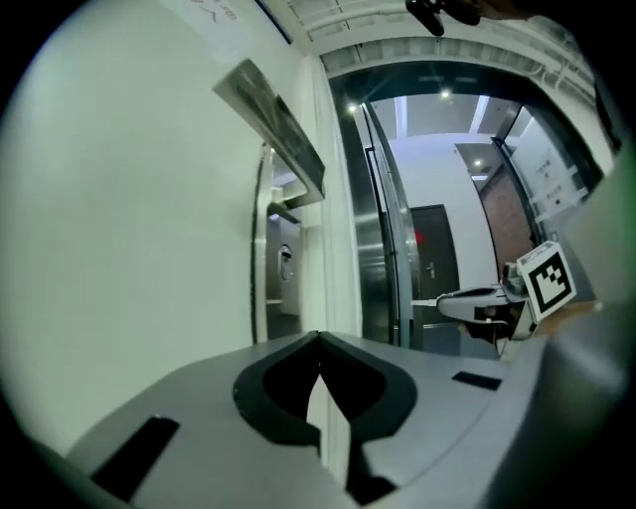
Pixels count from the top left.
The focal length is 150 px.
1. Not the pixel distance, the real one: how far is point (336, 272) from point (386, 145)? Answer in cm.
64.4 centimeters
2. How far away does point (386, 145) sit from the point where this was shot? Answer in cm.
52.4 centimeters
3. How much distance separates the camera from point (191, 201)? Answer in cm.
8.3 centimeters
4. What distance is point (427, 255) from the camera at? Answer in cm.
259.6 centimeters
